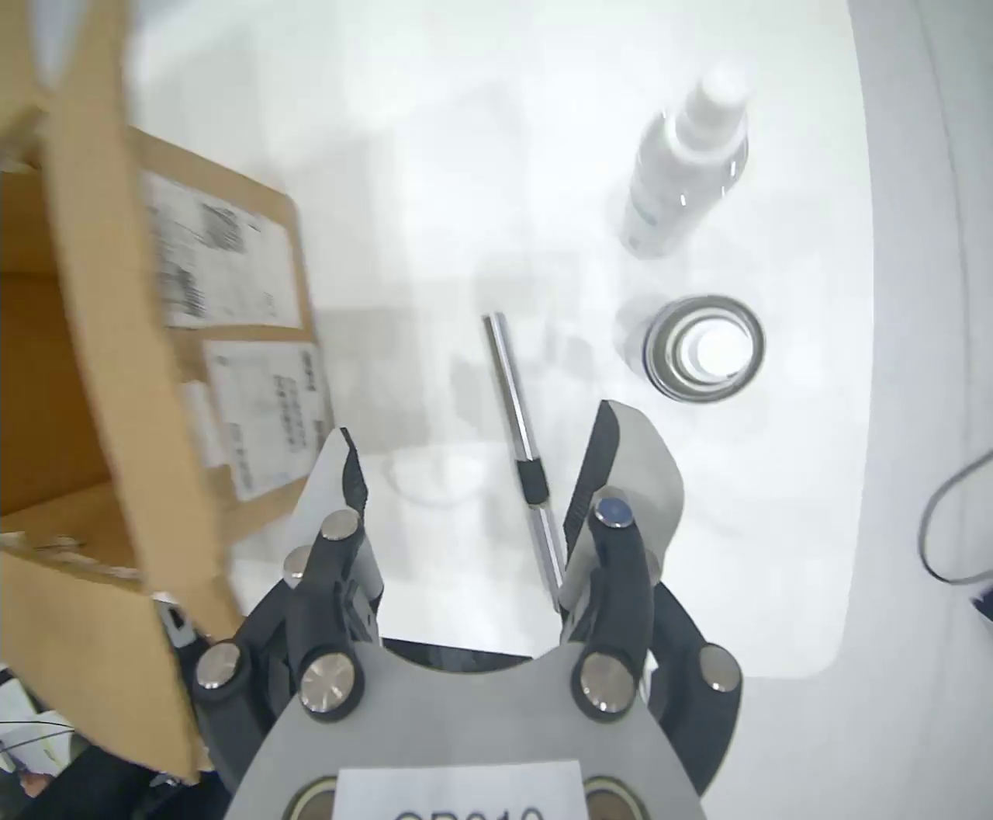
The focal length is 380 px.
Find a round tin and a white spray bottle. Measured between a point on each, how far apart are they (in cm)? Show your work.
Round tin: pixel (704, 350), depth ≈ 13.6 cm
White spray bottle: pixel (686, 178), depth ≈ 12.1 cm
Difference across the image ≈ 5.8 cm
Depth difference = 13.6 - 12.1 = 1.5 cm
Total distance = √(difference across the image² + depth difference²) = √(5.8² + 1.5²) = 6.0 cm
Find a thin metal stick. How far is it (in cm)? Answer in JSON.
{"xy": [514, 420], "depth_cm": 26.2}
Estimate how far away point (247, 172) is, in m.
0.294
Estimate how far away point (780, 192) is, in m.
0.199
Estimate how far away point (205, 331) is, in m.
0.204
